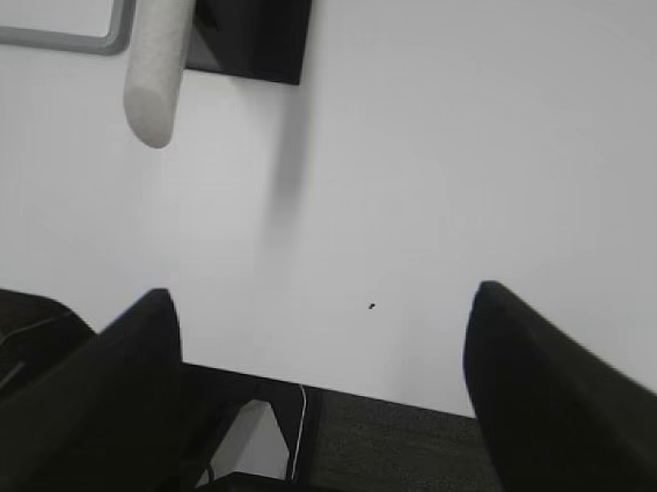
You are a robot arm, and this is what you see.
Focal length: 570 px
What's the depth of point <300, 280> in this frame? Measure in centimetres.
Looks like 35.1 centimetres.
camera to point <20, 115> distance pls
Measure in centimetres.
I'd say 36.0 centimetres.
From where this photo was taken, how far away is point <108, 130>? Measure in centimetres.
Estimated at 35.8 centimetres.
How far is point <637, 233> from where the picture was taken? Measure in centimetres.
The depth is 34.6 centimetres.
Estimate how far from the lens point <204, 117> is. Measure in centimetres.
Roughly 35.7 centimetres from the viewpoint.
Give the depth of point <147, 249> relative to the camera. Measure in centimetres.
35.5 centimetres, roughly.
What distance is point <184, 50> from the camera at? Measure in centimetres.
Looks like 22.2 centimetres.
